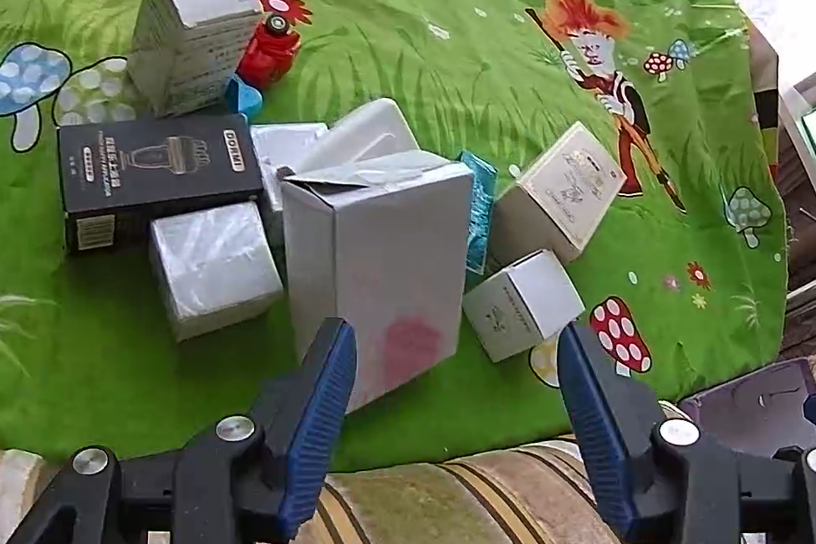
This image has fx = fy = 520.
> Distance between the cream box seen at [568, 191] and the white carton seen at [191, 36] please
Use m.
0.21 m
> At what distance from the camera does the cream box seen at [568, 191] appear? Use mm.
284 mm
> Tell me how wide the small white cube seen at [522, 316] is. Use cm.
6 cm
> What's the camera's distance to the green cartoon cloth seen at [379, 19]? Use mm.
352 mm
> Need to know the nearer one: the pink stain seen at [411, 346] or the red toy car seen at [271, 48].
The pink stain
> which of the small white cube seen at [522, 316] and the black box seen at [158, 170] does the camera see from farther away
The small white cube
